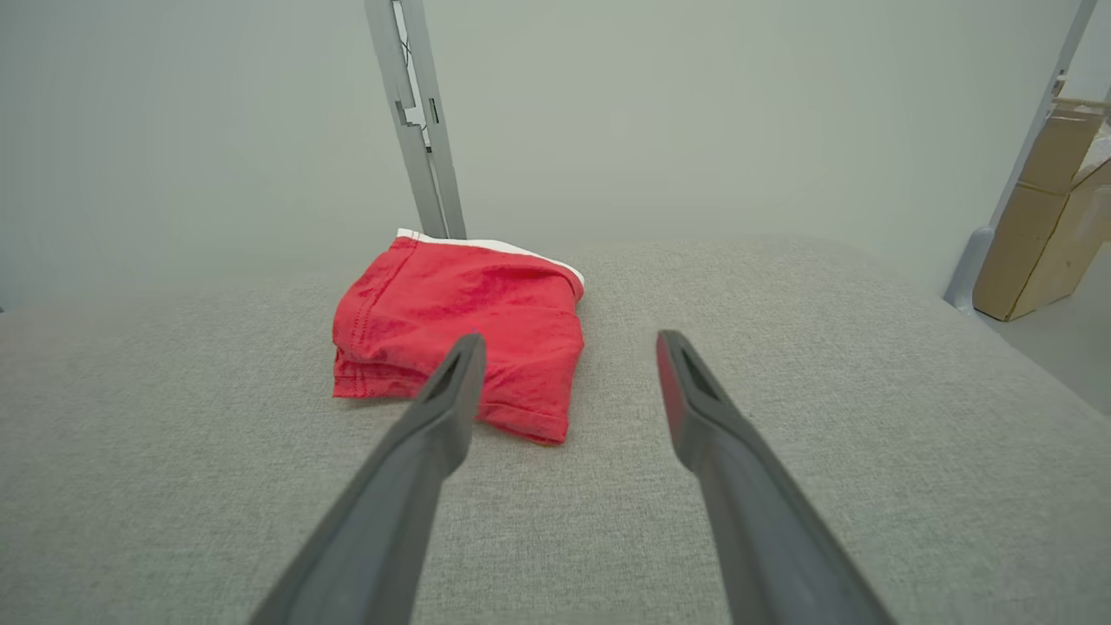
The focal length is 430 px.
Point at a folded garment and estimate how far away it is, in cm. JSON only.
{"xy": [460, 294], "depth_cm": 29.8}
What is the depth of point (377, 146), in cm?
68.8
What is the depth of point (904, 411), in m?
0.245
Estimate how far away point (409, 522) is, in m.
0.065
